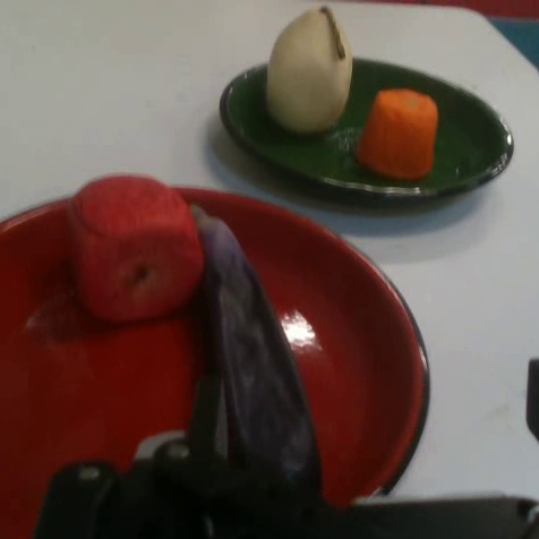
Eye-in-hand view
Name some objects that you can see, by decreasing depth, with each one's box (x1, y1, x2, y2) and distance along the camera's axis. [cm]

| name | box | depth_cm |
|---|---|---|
| green plate | [220, 59, 513, 200] | 53.9 |
| white pear | [266, 7, 352, 134] | 50.8 |
| red block | [69, 176, 204, 322] | 34.3 |
| purple eggplant | [194, 208, 322, 493] | 28.1 |

